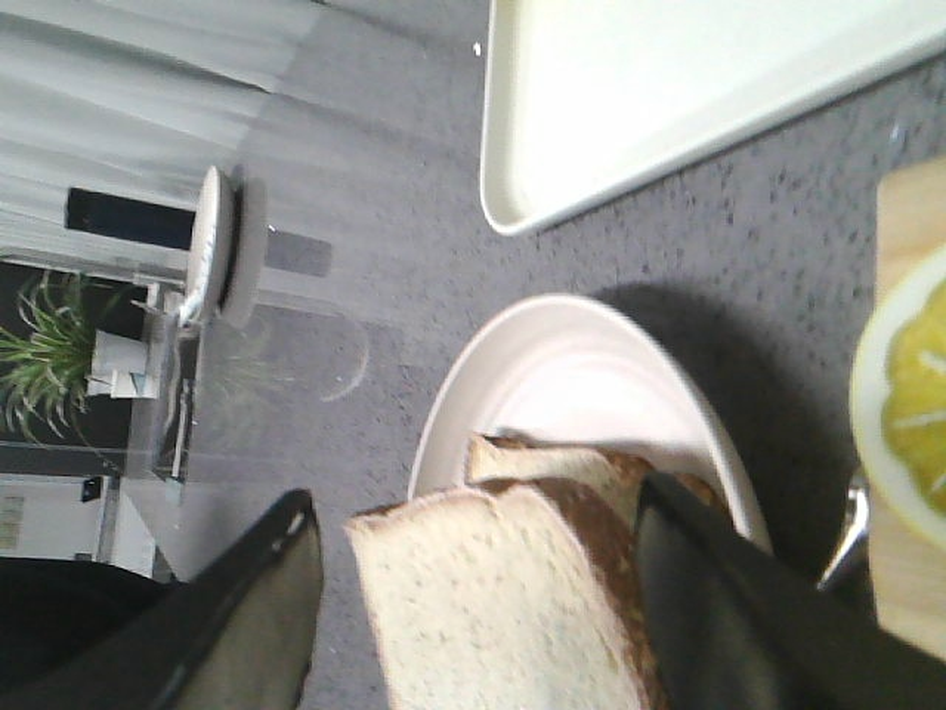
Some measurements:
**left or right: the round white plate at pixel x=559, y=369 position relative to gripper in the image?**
right

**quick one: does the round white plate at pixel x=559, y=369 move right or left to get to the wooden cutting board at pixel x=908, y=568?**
right

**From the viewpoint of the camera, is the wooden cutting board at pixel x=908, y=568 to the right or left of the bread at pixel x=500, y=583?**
right

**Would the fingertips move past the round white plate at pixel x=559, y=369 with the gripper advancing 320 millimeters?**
Yes.

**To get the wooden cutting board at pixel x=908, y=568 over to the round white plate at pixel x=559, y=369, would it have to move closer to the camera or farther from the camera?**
farther

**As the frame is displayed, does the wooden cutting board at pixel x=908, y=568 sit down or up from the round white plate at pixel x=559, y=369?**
down

